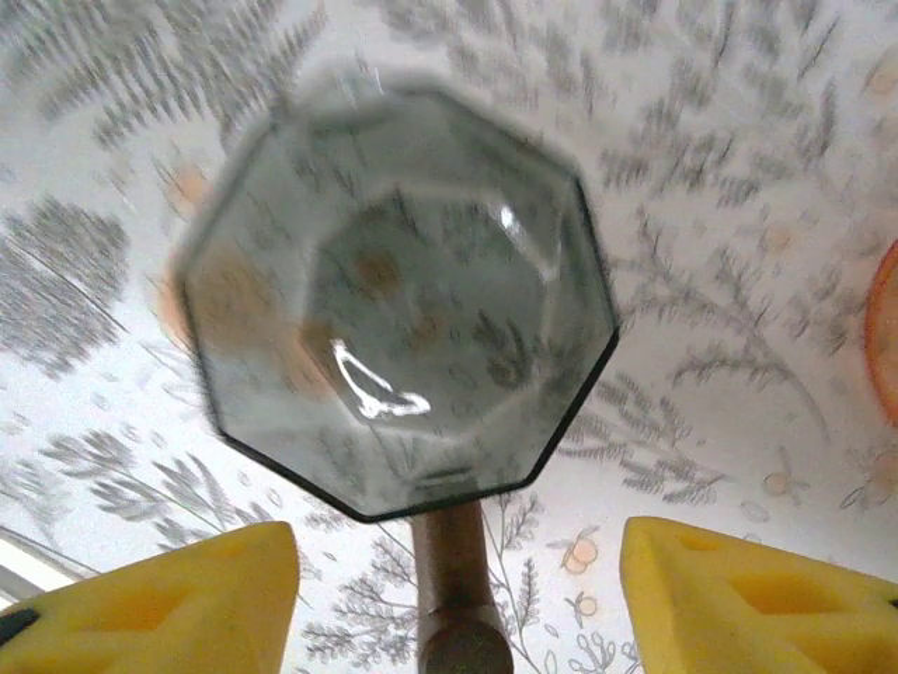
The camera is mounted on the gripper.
What's the fingertip-to-target distance if the target is the brown handle (m)? Reply in plain English. -> Around 0.027 meters, I'd say.
